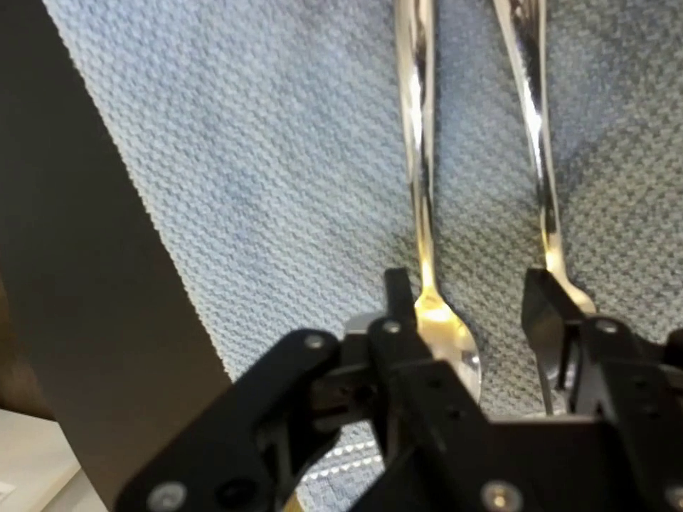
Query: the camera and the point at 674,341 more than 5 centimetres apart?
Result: yep
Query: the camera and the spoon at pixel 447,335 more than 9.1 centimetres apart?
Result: yep
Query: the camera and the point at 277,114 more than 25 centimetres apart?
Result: nope
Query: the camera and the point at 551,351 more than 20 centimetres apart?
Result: nope
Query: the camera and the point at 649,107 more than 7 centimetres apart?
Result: yep
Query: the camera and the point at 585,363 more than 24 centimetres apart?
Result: nope
